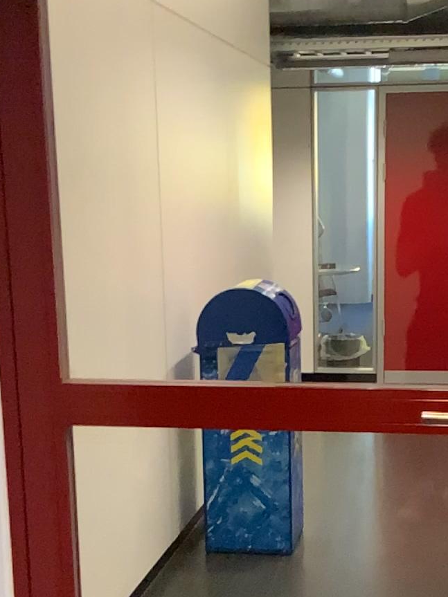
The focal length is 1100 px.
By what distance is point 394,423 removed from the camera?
6.97 ft

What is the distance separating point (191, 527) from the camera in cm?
465

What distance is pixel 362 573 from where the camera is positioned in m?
4.15

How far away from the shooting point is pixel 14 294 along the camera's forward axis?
7.54 ft

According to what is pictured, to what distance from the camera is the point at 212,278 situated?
16.5ft

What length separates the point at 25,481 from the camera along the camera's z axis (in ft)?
7.64

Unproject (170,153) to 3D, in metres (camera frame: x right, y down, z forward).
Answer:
(-0.20, -0.56, 4.39)

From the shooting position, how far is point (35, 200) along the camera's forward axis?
227cm

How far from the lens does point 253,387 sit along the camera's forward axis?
2270mm

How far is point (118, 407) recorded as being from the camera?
7.44ft
